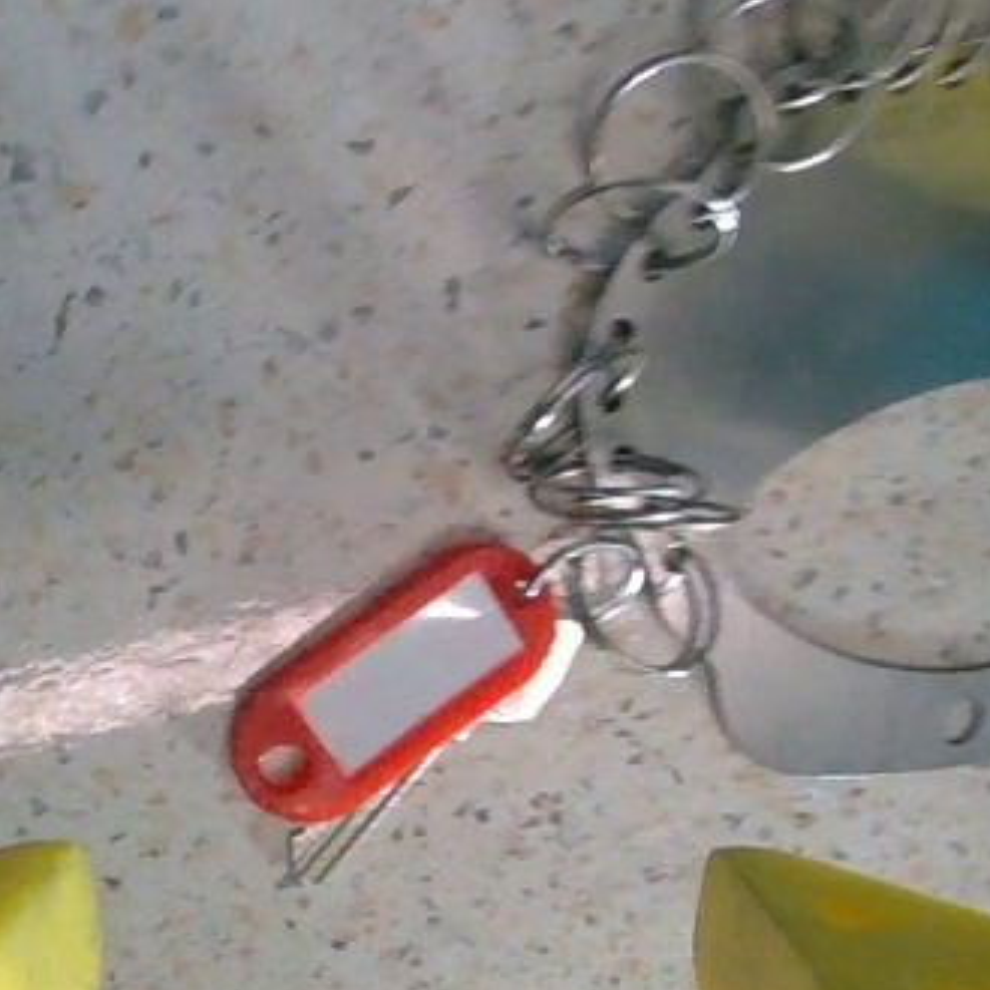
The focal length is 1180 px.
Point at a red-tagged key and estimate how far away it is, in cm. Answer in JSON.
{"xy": [395, 681], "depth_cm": 15.6}
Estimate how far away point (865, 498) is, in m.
0.18
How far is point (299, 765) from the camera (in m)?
0.16
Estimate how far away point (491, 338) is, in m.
0.15
